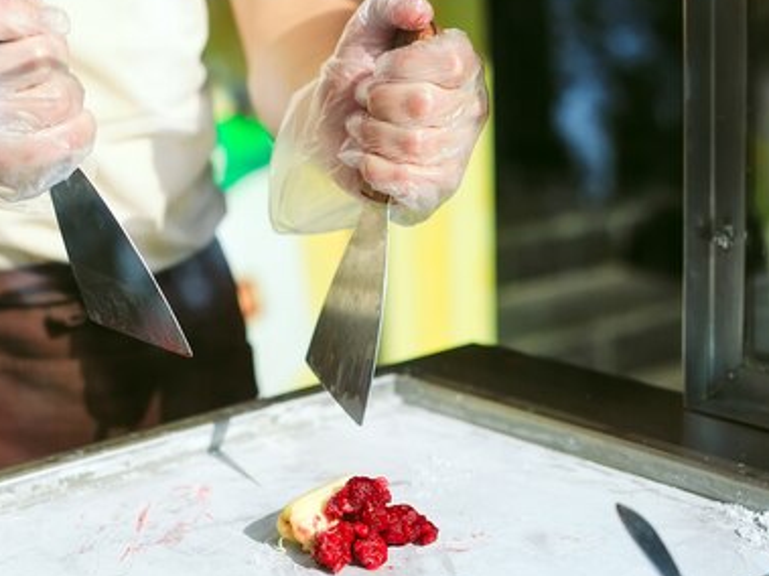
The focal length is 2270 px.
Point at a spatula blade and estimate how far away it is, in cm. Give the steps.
Position in the image: (354, 315)
Edges: (339, 404), (372, 201)
Size in the image = √((372 - 339)² + (404 - 201)²) = 206 px
True size ≈ 10.7 cm
Distance = focal length · true size / size in the image = 2270 · 10.7 / 206 = 117.9 cm
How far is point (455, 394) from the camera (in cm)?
129.2
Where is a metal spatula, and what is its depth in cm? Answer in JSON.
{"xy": [96, 232], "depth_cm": 115.1}
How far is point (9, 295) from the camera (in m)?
1.371
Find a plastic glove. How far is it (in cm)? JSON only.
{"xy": [3, 90], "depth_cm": 106.9}
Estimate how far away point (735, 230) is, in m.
1.228
